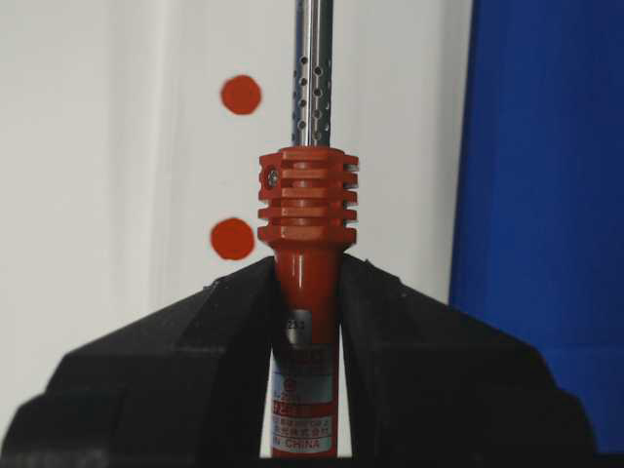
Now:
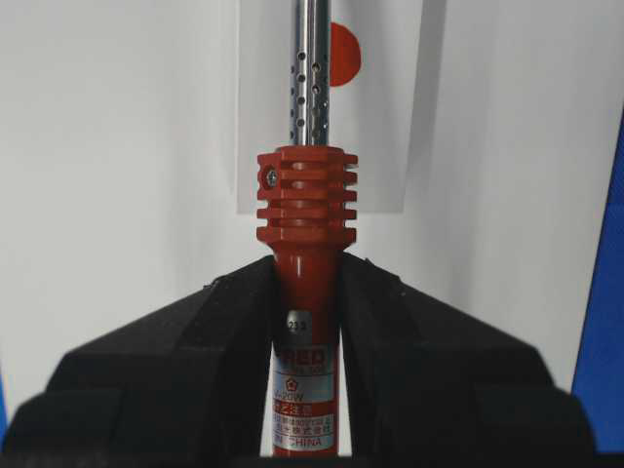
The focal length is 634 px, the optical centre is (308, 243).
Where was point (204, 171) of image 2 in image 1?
[138, 315]
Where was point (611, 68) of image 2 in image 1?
[440, 247]
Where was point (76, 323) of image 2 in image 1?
hidden
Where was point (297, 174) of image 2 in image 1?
moved
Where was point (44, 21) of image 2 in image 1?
[26, 205]
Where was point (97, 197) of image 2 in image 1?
[52, 335]
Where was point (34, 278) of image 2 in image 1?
out of view
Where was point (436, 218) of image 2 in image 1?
hidden
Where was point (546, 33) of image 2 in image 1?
[391, 222]
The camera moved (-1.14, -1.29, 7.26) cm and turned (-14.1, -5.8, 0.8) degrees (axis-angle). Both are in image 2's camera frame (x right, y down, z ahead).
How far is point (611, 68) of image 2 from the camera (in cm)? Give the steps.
Same point in image 1: (440, 247)
Lens distortion: small
Without the rotation = (440, 247) rotated by (14.1, 5.8, -0.8) degrees = (513, 83)
Parallax in x = 513 - 611 = -98 px
Pixels from centre = 513 - 308 = 205 px
Depth = (focal length · move right - pixels from centre · move ahead) / parallax = (634 · (-1.14) - 205 · 7.26) / (-98) = (-722.76 - 1488.3) / (-98) = -2211.06 / (-98) = 22.6 cm
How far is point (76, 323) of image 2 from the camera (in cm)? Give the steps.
Same point in image 1: hidden, so can't triangulate
Estimated depth ≈ 22.7 cm
